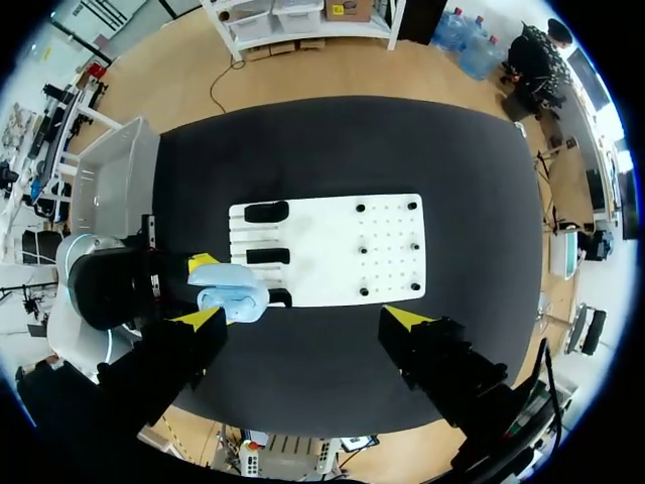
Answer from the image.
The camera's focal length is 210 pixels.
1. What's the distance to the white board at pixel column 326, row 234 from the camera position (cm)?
30.2
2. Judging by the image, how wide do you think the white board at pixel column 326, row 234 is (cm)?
15.7
